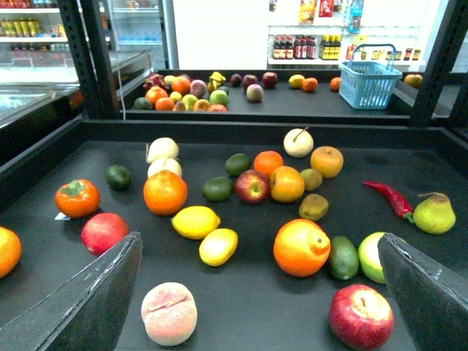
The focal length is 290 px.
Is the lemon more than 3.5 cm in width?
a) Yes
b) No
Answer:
a)
